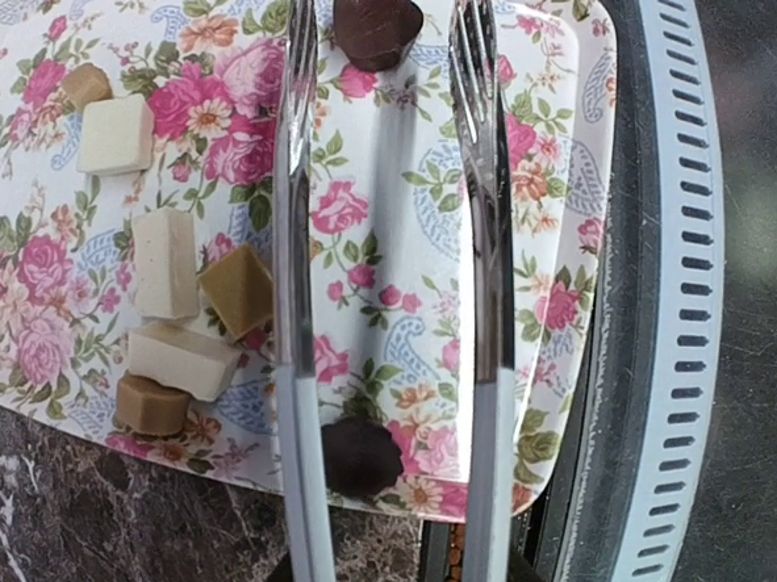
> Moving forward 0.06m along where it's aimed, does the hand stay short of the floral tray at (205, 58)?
Yes.
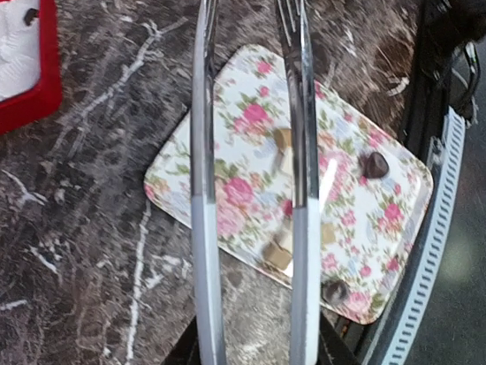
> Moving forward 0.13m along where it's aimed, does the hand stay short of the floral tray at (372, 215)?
Yes.
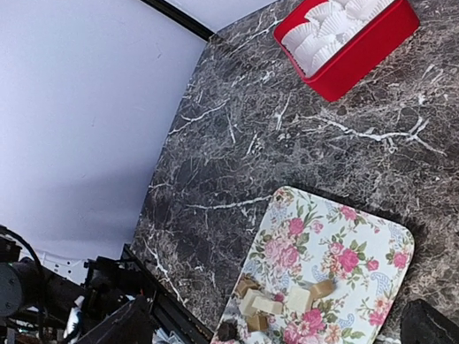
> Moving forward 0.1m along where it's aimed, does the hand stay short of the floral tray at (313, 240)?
Yes.
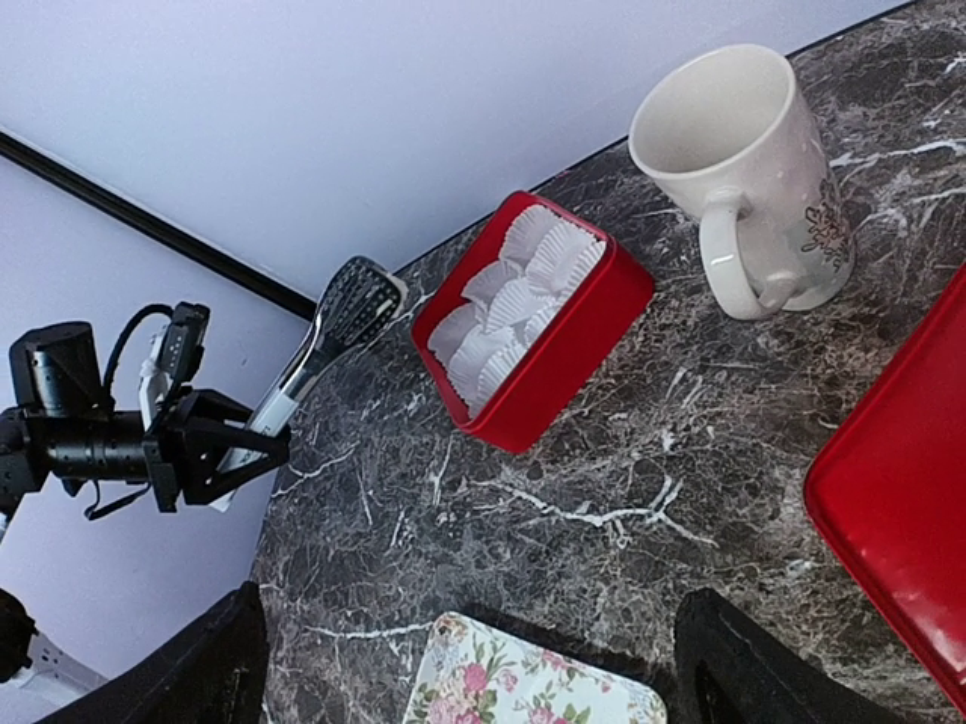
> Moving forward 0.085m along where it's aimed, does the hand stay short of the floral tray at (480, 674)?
Yes.
